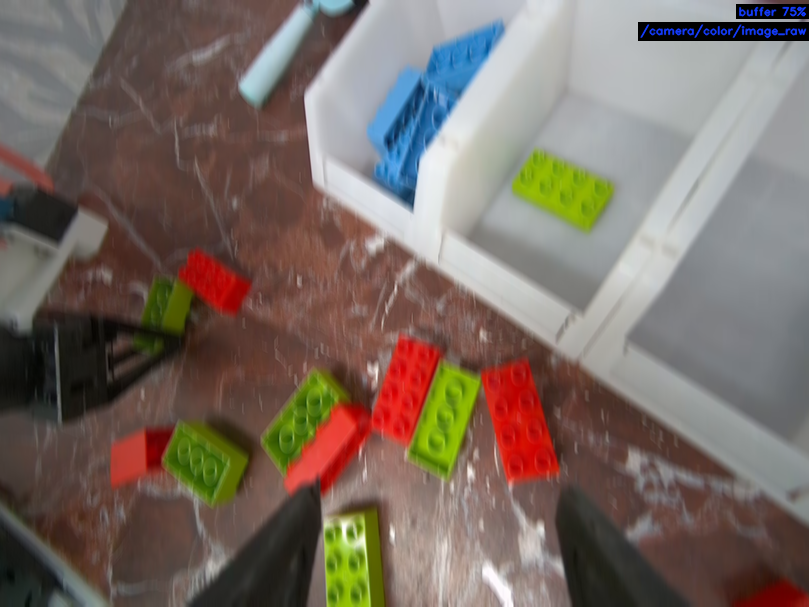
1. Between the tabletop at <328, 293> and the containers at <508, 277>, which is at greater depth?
the tabletop
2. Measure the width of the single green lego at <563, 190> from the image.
3.5 centimetres
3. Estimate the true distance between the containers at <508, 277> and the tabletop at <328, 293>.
16.1 centimetres
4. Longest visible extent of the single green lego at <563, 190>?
6.2 centimetres
